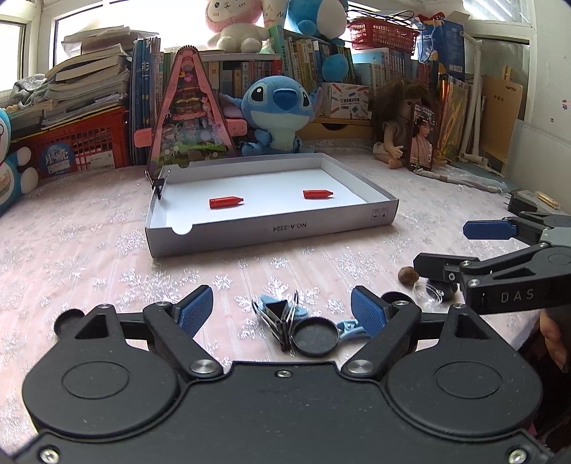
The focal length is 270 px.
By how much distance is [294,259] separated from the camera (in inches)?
10.33

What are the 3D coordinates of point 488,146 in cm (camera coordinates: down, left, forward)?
(-27.3, -70.6, 69.1)

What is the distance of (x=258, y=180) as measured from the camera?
0.445 m

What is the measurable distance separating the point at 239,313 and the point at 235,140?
413 mm

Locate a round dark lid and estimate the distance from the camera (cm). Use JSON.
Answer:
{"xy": [314, 337], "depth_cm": 17.8}

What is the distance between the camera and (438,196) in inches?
17.30

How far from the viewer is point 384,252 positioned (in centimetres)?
28.1

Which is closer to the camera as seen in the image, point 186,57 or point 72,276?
point 72,276

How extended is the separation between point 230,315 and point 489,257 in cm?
32.4

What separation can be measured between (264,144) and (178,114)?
0.581ft

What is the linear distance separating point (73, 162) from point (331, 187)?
56.0 centimetres

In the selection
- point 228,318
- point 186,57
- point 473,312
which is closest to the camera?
point 473,312

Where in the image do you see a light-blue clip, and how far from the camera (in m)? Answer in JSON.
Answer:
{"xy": [348, 327], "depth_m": 0.176}

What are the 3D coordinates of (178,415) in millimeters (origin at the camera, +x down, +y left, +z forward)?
(40, 22, 42)

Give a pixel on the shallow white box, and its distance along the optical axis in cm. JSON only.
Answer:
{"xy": [264, 228], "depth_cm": 27.2}

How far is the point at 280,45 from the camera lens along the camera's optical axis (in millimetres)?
551

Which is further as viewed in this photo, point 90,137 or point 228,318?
point 90,137

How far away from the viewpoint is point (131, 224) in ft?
0.989

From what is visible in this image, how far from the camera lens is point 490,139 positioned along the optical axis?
0.672m

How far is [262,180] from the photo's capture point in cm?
45.0
